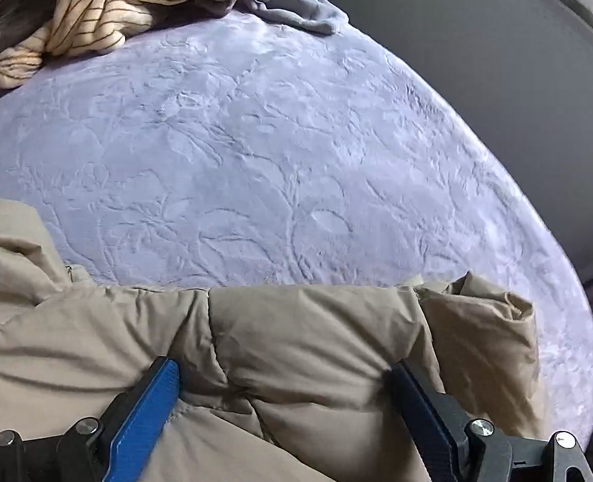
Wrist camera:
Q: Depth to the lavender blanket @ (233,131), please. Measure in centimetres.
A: 27.8 centimetres.
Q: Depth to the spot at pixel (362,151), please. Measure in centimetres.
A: 30.0 centimetres.
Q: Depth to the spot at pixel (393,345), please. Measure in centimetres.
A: 11.4 centimetres.
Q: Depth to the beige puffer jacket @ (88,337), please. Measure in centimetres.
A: 10.2 centimetres.
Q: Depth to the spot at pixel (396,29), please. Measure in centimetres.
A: 74.6 centimetres.
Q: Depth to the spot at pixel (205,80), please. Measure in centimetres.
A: 31.4 centimetres.
